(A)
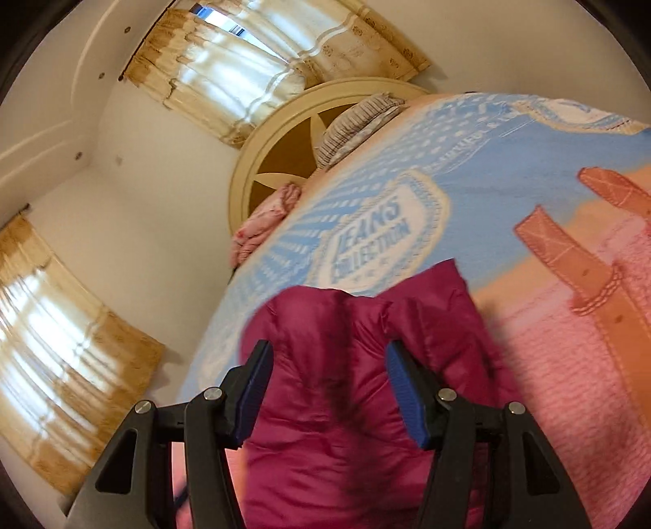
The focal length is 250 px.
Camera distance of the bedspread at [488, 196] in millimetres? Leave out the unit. 275
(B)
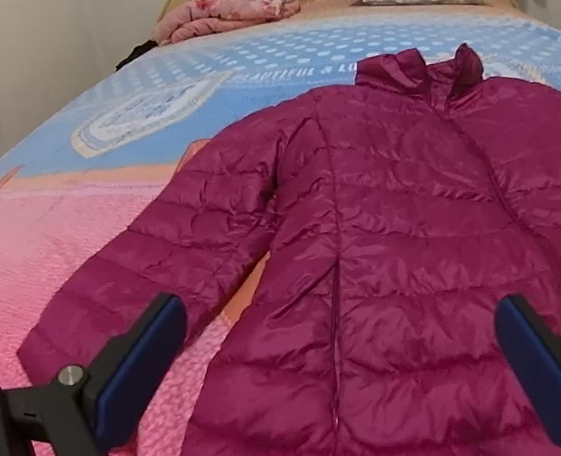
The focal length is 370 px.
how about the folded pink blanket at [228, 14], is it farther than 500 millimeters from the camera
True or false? True
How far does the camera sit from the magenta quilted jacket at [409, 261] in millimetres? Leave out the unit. 226
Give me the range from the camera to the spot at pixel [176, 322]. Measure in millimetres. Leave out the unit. 106
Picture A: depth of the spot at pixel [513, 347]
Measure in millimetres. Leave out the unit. 156
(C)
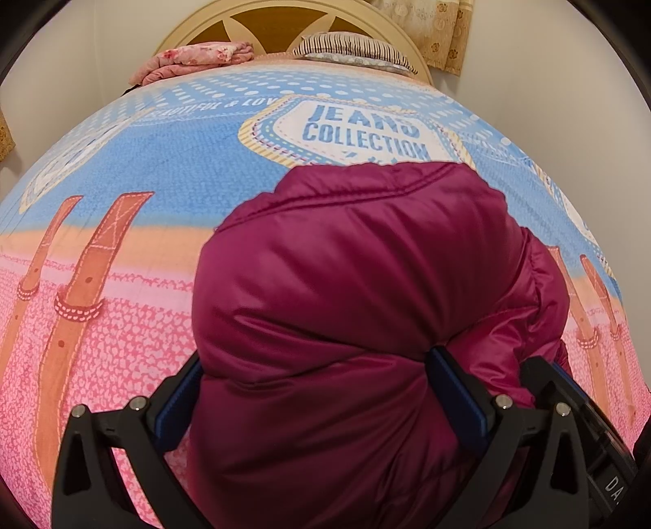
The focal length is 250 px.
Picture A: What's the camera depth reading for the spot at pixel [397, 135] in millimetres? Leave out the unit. 804
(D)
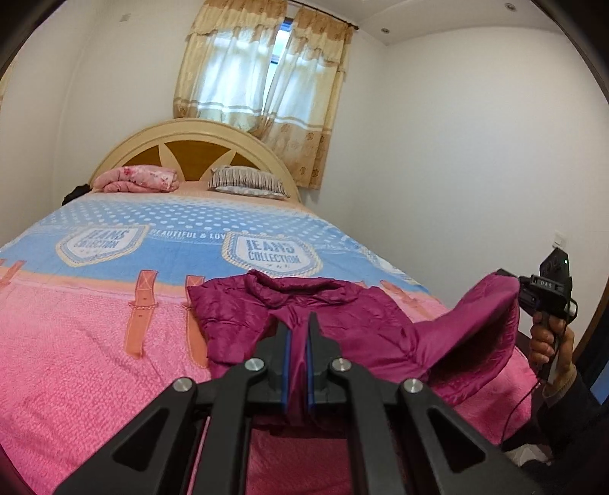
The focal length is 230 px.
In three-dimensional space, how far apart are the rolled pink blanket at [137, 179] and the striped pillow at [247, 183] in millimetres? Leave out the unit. 812
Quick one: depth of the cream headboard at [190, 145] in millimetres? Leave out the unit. 1592
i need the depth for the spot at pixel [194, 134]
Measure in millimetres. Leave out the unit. 1562
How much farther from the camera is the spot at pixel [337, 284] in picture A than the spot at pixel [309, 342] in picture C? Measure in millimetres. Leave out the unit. 367
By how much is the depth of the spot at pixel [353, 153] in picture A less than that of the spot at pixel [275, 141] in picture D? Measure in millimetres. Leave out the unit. 695
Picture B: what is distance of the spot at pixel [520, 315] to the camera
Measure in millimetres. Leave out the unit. 83
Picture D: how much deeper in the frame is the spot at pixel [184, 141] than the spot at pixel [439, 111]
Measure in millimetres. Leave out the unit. 313
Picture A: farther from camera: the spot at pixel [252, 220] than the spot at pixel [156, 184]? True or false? False
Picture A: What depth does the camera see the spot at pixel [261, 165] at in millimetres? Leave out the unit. 1636
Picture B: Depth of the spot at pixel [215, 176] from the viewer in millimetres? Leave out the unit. 367
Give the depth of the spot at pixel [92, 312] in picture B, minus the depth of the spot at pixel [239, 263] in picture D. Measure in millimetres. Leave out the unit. -401
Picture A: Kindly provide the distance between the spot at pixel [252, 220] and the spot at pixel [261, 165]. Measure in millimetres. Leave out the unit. 566
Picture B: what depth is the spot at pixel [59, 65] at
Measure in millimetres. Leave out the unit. 1728
